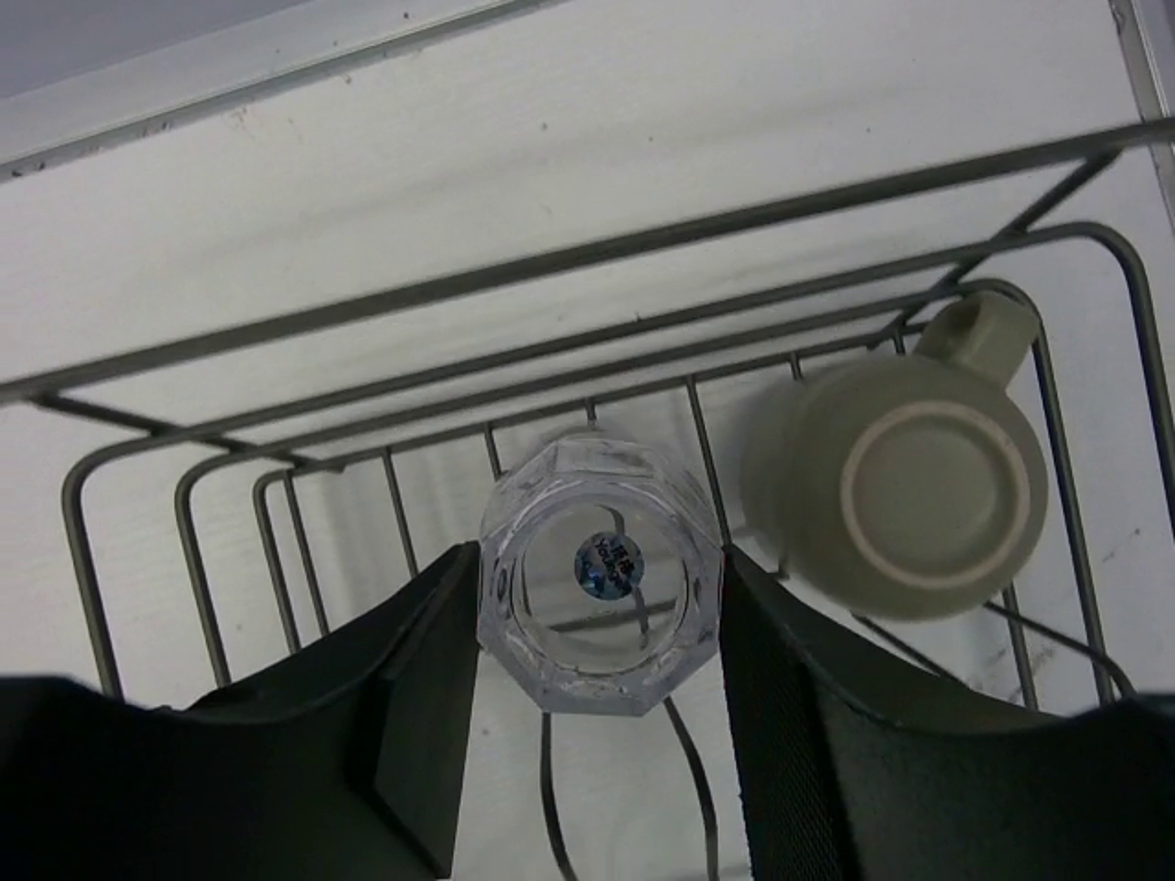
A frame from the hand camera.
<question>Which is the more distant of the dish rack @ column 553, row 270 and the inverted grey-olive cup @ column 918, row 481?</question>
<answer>the inverted grey-olive cup</answer>
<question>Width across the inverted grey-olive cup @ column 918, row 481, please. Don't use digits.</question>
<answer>sixty-one millimetres</answer>
